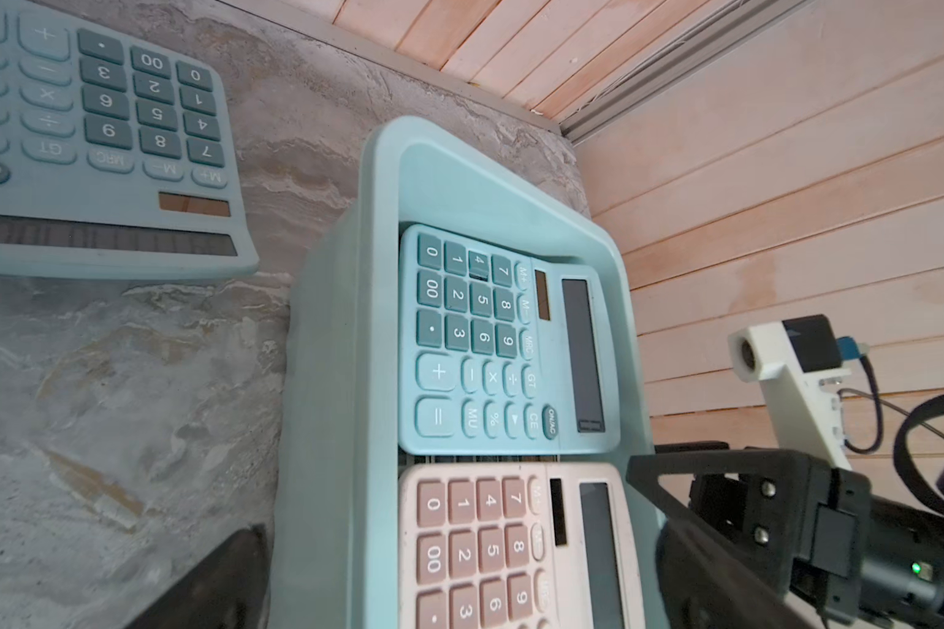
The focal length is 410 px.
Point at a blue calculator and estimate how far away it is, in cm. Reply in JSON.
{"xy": [507, 355], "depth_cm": 22.9}
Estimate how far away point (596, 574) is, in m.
0.21
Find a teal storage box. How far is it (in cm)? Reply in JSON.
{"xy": [430, 181], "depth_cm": 19.8}
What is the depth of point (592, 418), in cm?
25.2
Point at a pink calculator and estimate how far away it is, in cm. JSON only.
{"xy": [519, 577], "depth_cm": 18.4}
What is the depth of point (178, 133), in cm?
22.9
